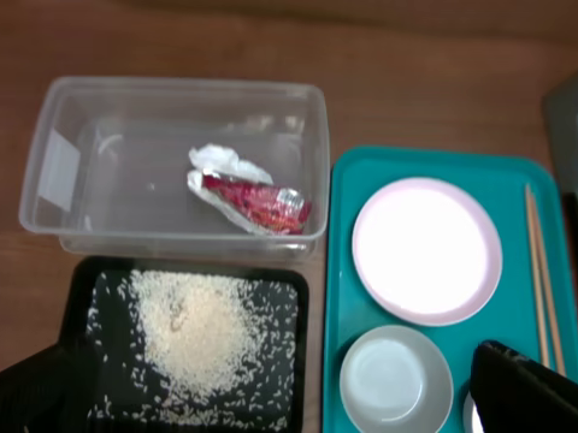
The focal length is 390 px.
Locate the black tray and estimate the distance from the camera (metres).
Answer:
(99, 295), 0.470 metres

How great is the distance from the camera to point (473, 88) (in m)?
0.588

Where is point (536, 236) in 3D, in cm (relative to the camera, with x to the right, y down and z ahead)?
(32.6, 2.6, 51.2)

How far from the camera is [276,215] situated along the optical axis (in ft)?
1.562

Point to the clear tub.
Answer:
(63, 181)

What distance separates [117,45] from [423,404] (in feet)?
2.100

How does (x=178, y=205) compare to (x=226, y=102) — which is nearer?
(x=226, y=102)

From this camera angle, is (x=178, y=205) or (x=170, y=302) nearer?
(x=170, y=302)

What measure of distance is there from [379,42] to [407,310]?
15.98 inches

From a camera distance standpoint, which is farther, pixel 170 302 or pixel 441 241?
pixel 441 241

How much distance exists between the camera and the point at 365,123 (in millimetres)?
561

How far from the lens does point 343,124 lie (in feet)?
1.833

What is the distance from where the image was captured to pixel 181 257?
1.551ft

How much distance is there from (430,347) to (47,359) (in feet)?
1.422

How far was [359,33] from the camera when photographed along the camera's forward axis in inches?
23.96

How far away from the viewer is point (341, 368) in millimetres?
457

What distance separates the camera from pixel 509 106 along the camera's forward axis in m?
0.581

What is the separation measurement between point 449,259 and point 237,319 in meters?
0.276

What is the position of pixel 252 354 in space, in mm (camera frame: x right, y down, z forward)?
(-43, 162, 458)
